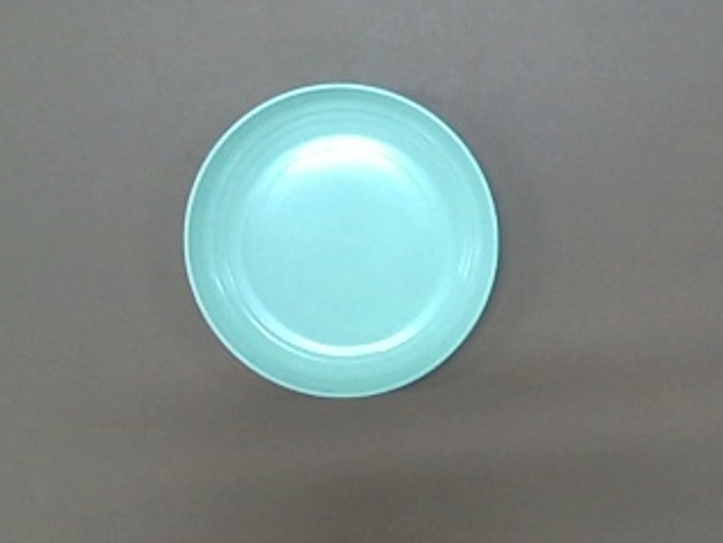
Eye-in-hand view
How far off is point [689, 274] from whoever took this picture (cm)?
56.7 cm
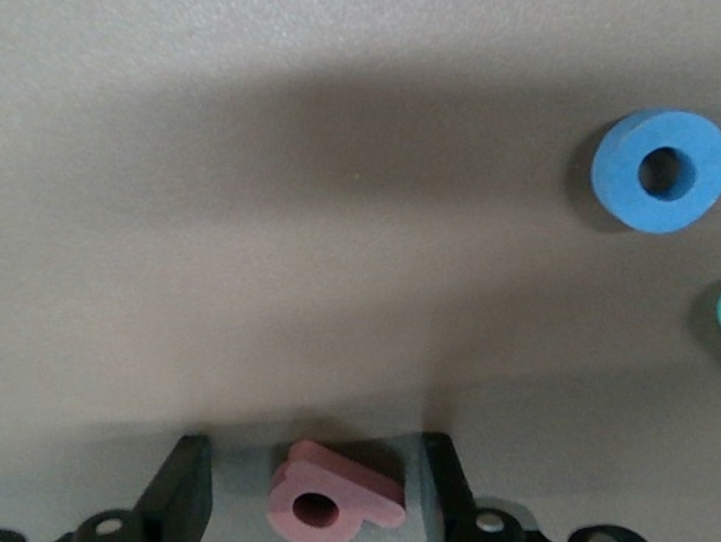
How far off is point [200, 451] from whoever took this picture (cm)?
15.2 cm
